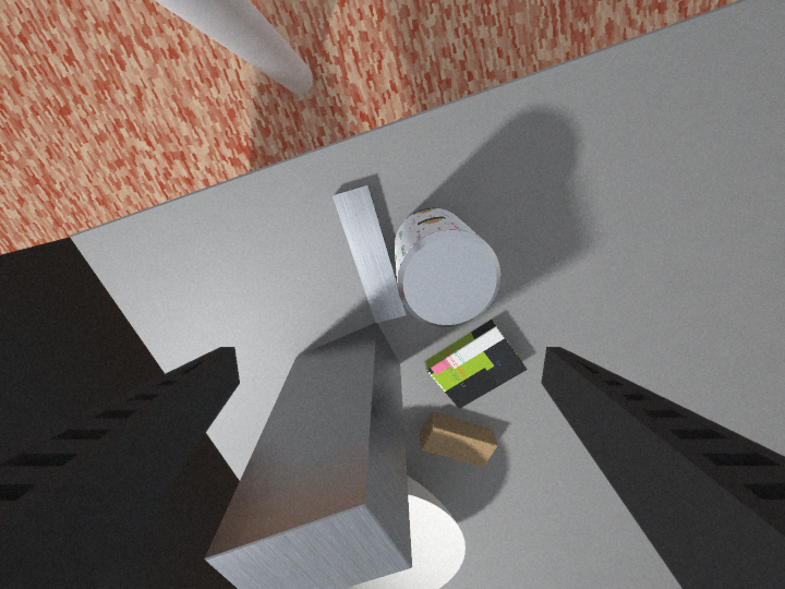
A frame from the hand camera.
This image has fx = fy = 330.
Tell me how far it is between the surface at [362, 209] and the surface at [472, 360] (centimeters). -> 19.9cm
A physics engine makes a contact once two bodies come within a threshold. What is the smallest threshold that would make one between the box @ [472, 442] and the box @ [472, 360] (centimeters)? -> 2.9cm
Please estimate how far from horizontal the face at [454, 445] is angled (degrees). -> 0 degrees
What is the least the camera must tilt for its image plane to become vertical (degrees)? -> 67 degrees
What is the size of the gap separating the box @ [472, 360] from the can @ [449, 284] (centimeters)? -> 7.2cm
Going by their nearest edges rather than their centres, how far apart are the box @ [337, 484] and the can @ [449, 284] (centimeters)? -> 6.6cm
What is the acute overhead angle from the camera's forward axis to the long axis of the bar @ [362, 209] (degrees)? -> 14 degrees
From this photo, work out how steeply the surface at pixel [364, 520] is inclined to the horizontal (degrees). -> 0 degrees
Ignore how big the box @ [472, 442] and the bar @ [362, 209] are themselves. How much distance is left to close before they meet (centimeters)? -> 14.4cm
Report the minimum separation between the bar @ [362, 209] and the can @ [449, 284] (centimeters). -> 0.6cm
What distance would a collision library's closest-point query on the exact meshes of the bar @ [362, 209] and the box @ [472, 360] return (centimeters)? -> 6.6cm
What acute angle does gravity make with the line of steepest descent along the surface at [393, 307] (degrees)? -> 90 degrees
